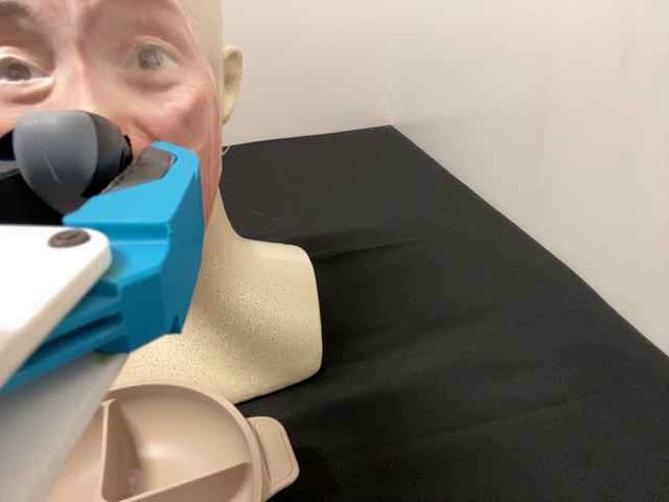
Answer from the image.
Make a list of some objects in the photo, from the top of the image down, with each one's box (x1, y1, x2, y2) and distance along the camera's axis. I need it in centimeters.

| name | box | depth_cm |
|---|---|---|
| mannequin head | [0, 0, 241, 215] | 22.0 |
| beige divided bowl | [50, 384, 299, 502] | 30.3 |

